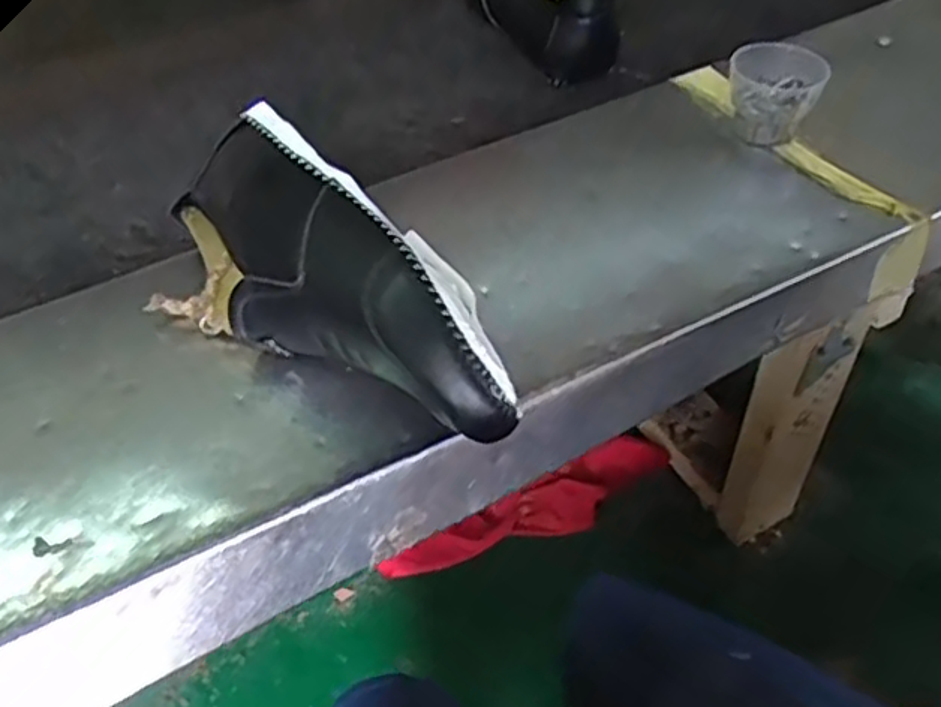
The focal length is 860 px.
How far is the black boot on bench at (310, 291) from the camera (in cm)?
45.8
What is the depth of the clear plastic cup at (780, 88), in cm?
59.2
